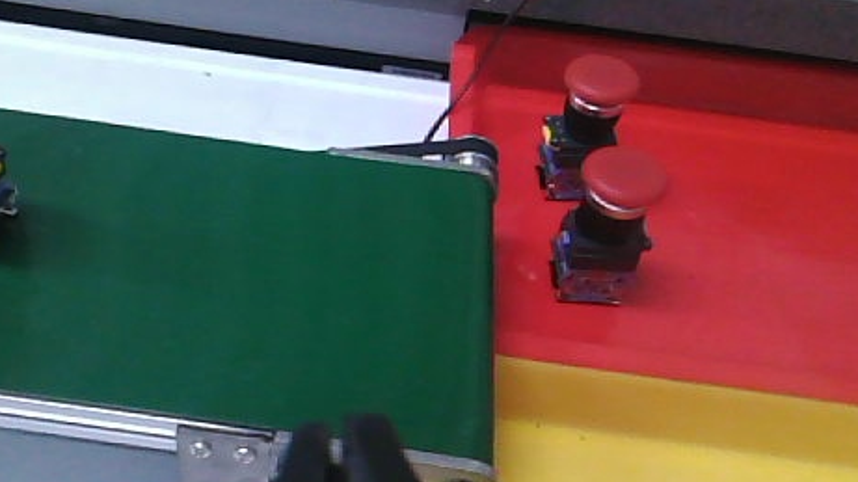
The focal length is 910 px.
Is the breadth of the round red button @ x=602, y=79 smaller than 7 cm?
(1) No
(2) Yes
2
